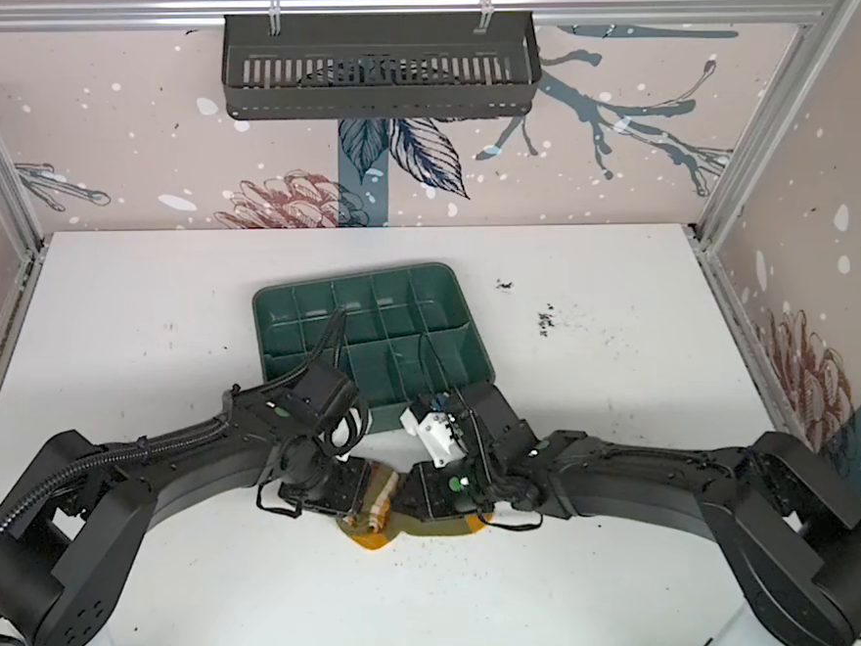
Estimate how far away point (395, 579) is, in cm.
86.5
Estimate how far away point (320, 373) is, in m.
0.747
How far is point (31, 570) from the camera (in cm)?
47.1
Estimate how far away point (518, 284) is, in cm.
116.1
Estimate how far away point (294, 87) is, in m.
1.061
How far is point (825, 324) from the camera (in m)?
0.987
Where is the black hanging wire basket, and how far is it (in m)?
(273, 67), 0.952 m
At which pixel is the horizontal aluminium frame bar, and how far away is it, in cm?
(701, 8), 93.2 cm
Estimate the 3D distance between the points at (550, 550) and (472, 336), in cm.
29.7
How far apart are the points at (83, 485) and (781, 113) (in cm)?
108.7
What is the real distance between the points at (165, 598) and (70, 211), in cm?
68.5
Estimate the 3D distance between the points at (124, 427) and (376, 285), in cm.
41.5
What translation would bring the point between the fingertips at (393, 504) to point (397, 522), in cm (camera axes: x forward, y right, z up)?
-1.6, 0.3, -1.7
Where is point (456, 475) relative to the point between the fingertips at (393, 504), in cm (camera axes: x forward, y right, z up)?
-10.1, 6.1, 6.2
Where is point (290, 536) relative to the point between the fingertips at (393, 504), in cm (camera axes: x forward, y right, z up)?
-0.7, -13.0, -3.8
